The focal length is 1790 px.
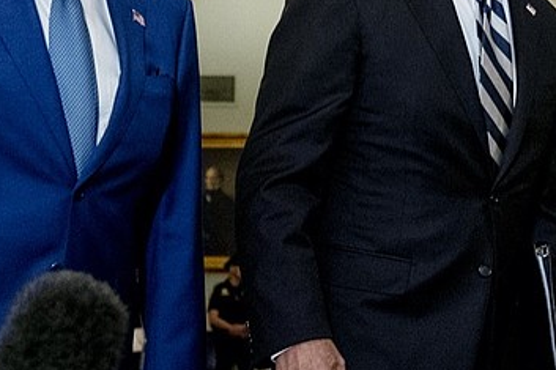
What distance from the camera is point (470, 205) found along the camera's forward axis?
10.9 ft

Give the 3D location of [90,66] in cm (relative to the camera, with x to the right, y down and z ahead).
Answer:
(-29, -18, 277)

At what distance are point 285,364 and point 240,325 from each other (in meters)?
15.6

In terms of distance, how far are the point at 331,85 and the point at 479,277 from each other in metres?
0.45

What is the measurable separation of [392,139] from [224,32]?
63.1 ft

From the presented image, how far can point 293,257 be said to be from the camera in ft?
10.3

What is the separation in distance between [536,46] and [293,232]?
2.30ft

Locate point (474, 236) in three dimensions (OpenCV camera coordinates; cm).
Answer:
(36, 10, 331)

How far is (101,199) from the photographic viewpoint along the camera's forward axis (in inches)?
108

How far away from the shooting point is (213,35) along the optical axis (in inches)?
885

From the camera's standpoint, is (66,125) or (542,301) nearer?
(66,125)

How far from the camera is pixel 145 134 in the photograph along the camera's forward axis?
2803 millimetres

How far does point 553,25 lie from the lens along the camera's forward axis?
3635mm

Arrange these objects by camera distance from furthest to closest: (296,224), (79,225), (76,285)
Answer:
(296,224) > (79,225) > (76,285)

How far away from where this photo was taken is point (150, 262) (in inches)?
116

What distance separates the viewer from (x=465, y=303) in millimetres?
3308

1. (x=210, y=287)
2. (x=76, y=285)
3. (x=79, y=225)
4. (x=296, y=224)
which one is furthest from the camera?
(x=210, y=287)

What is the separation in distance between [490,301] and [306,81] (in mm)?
534

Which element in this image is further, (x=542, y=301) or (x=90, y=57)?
(x=542, y=301)

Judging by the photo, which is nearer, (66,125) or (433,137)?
(66,125)

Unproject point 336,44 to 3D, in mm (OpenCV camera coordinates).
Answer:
(108, -260, 3305)

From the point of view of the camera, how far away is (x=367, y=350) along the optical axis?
3249 millimetres

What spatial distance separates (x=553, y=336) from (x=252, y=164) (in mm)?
686
